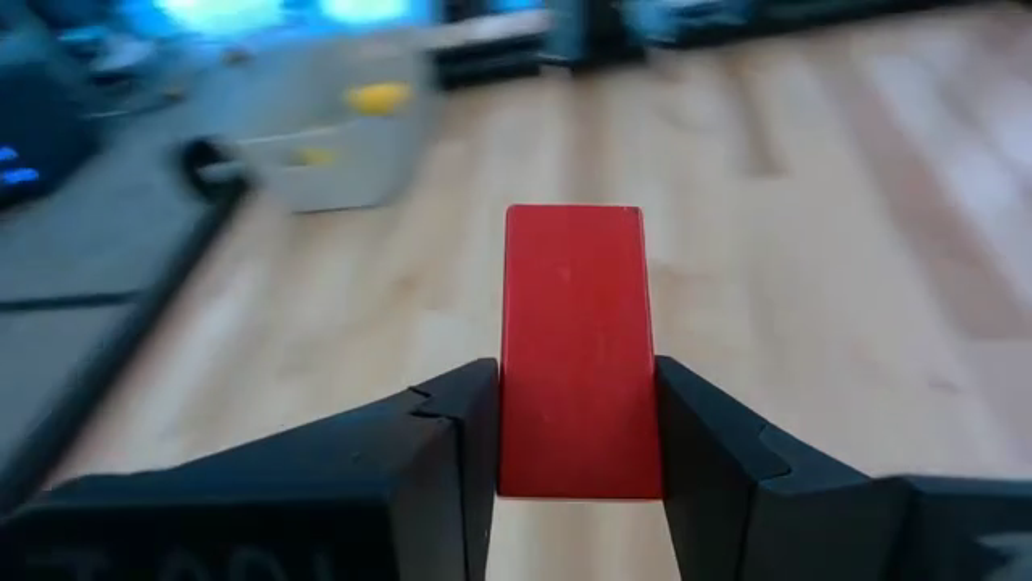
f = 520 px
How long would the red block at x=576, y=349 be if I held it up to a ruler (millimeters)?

58 millimetres

